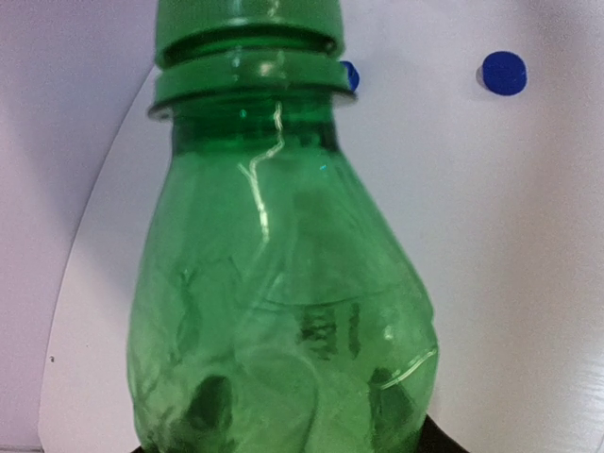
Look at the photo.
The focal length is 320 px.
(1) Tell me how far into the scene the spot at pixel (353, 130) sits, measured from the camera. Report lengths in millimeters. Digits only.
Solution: 216
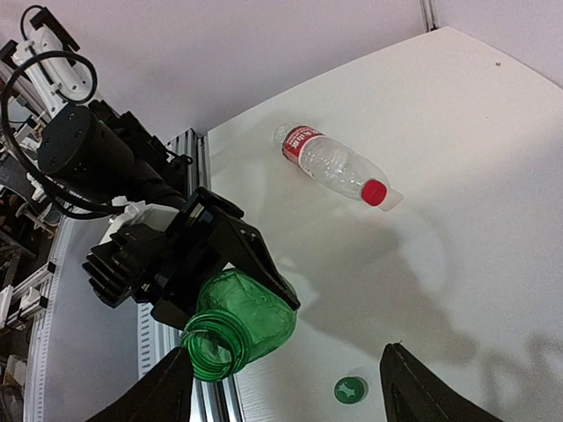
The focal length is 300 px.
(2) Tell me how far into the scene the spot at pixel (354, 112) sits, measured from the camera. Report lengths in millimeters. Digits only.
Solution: 529
